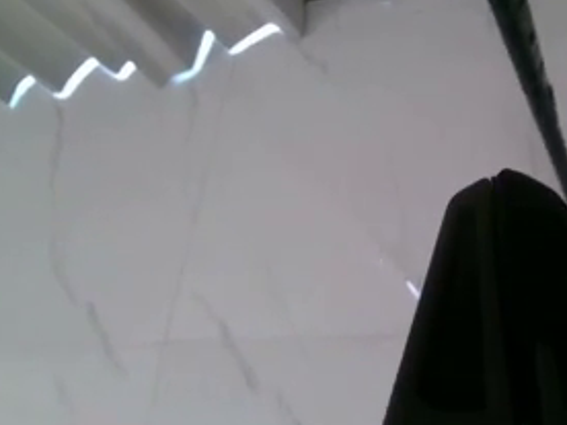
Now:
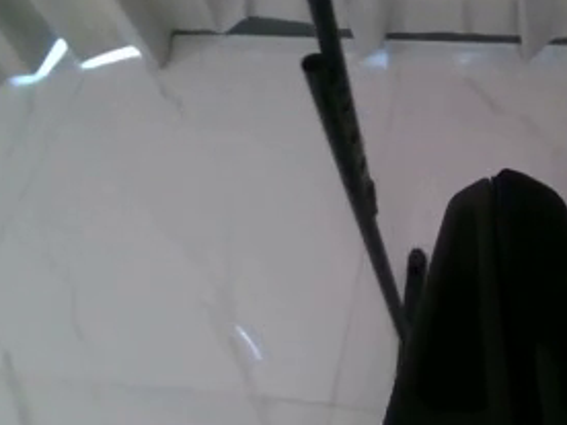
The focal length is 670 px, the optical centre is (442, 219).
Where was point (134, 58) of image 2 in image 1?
[275, 33]
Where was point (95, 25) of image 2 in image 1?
[234, 11]
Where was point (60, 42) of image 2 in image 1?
[208, 33]
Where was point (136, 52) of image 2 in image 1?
[275, 27]
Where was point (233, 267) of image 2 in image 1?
[407, 214]
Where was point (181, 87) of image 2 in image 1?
[323, 51]
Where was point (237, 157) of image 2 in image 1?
[389, 107]
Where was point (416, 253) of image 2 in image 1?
out of view
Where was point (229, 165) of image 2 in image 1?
[383, 116]
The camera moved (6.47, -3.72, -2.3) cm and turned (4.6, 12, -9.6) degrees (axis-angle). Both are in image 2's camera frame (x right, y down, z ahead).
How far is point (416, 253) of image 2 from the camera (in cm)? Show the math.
Match in image 1: out of view, so can't triangulate
Depth: about 132.6 cm
